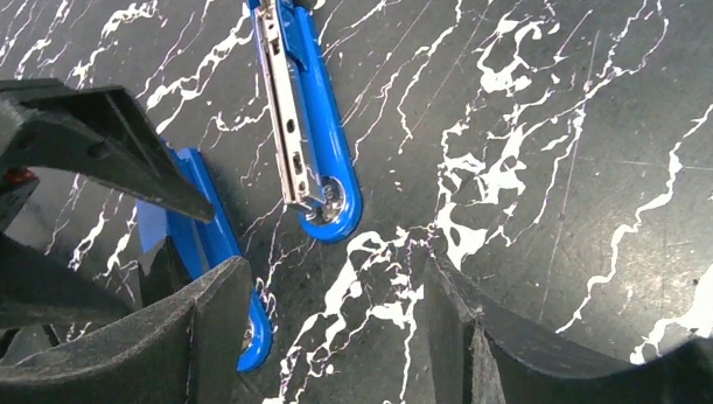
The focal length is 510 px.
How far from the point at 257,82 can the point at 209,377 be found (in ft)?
0.837

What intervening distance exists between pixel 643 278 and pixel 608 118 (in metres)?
0.072

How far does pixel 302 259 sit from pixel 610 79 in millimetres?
180

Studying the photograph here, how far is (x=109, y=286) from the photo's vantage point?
0.357 meters

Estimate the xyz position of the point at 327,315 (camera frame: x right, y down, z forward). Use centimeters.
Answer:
(-1.6, 6.1, 27.0)

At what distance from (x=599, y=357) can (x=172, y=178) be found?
0.218 metres

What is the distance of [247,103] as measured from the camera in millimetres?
333

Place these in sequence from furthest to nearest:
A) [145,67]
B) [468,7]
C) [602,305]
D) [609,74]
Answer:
1. [145,67]
2. [468,7]
3. [609,74]
4. [602,305]

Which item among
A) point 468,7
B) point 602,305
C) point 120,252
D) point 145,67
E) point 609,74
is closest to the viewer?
point 602,305

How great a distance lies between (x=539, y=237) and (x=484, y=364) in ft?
0.533

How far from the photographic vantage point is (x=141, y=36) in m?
0.408

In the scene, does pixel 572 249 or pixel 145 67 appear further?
pixel 145 67

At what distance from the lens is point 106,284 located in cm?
35.9

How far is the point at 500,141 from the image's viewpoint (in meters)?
0.247

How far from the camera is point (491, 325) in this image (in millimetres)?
91

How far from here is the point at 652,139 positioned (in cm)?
21.5

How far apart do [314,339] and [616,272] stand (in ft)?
0.496

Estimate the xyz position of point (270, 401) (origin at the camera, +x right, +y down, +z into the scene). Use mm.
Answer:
(-47, 108, 274)

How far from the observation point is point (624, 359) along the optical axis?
201mm

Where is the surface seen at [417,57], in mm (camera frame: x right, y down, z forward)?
(34, -80, 281)

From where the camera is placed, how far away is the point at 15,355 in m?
0.399

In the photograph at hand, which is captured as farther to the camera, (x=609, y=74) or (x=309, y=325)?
(x=309, y=325)

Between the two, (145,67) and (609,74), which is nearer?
(609,74)
